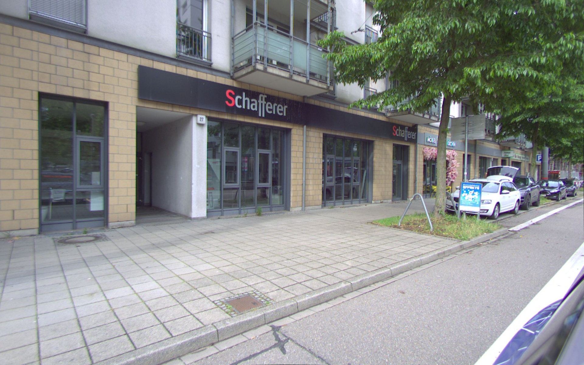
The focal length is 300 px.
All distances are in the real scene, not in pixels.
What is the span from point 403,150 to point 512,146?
65.8 feet

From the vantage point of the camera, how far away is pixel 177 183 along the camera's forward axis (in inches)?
380

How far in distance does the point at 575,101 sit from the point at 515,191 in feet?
30.6

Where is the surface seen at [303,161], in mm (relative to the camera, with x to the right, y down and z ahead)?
(586, -636, 11346)

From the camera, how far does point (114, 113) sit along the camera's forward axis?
24.1ft

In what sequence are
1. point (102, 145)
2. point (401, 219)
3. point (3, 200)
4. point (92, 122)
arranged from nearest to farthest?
point (3, 200), point (102, 145), point (401, 219), point (92, 122)

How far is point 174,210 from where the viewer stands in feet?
32.2

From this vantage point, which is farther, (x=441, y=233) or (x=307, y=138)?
(x=307, y=138)

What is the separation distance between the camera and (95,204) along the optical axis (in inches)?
301

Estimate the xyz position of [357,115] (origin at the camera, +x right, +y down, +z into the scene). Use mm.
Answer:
(3026, -2681, 13170)

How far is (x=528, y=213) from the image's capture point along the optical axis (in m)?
13.3

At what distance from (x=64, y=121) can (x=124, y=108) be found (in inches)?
184

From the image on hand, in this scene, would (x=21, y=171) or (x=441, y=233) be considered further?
(x=441, y=233)

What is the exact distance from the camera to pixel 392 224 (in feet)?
28.7

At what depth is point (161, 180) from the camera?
35.6ft

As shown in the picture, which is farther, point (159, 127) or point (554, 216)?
point (554, 216)

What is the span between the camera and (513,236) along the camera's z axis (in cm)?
795

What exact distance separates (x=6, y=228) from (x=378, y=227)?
8.41 m

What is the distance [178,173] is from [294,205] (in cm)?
422

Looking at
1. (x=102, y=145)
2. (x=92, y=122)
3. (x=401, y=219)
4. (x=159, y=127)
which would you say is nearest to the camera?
(x=102, y=145)

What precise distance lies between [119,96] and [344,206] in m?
8.96

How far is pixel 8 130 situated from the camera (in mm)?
6123

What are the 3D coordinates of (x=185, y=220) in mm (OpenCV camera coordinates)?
(-2924, 1136, 8589)
